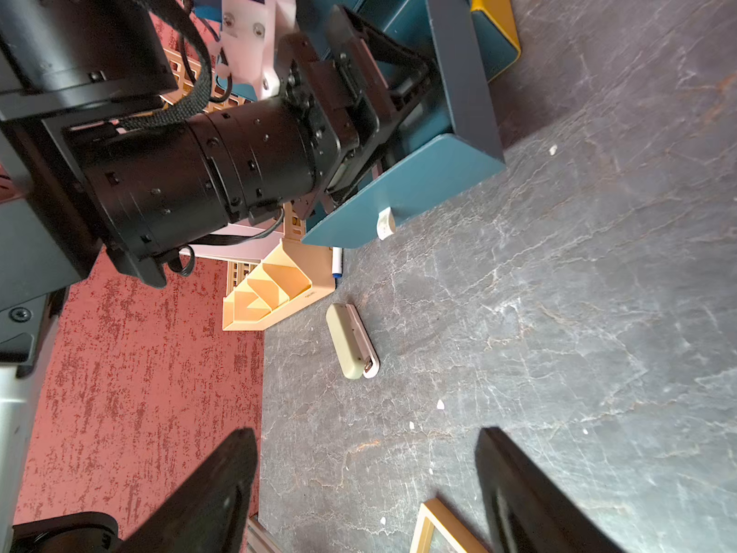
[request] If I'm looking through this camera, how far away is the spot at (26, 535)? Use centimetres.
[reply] I'd estimate 21.7 centimetres.
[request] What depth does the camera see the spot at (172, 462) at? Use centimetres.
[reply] It's about 61.3 centimetres away.
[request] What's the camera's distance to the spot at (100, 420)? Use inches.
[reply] Its depth is about 22.2 inches.
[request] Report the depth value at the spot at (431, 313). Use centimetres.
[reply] About 34.3 centimetres.
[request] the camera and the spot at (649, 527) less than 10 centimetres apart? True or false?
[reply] False.
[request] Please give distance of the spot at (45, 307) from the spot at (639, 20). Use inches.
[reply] approx 15.3 inches
